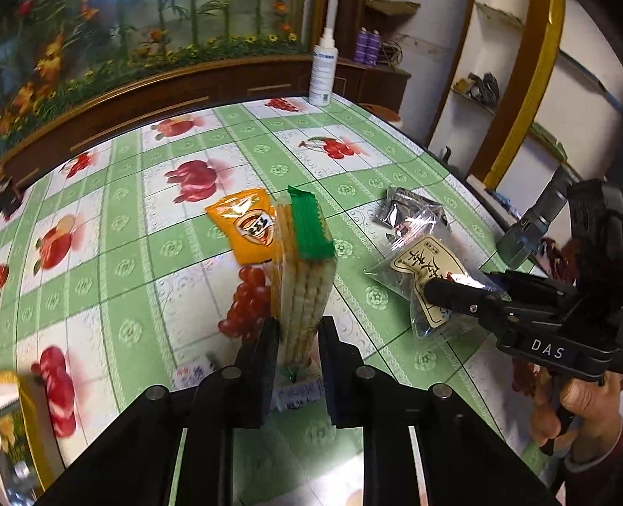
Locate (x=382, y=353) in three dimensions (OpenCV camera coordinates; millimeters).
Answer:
(55, 77, 179)

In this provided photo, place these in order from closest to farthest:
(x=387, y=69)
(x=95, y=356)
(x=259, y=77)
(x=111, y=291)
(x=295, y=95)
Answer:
(x=95, y=356) < (x=111, y=291) < (x=295, y=95) < (x=259, y=77) < (x=387, y=69)

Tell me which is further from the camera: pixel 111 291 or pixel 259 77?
pixel 259 77

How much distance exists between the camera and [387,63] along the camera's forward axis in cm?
114.5

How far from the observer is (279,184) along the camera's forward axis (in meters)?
0.285

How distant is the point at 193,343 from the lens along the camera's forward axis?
0.537ft

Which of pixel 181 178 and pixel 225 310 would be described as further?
pixel 181 178

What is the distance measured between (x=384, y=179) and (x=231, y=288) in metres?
0.242

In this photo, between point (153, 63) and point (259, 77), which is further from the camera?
point (259, 77)

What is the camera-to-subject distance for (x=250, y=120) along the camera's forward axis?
1.260 feet

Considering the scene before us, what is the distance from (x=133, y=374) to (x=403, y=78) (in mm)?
1697

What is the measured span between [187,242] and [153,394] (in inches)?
7.12

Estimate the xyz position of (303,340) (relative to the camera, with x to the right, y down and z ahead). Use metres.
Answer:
(-0.003, 0.042, 0.118)

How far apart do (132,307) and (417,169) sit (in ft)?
1.323

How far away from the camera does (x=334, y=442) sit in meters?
0.134

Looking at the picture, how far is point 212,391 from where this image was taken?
0.213ft

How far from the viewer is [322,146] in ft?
1.149

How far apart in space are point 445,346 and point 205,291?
207 millimetres

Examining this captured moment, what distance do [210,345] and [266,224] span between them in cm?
11.4

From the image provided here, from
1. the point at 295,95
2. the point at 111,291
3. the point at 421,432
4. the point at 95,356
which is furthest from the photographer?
the point at 295,95

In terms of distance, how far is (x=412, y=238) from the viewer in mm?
186

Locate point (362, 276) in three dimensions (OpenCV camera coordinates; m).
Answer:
(0.045, 0.020, 0.221)

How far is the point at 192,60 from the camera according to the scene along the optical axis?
76.0cm
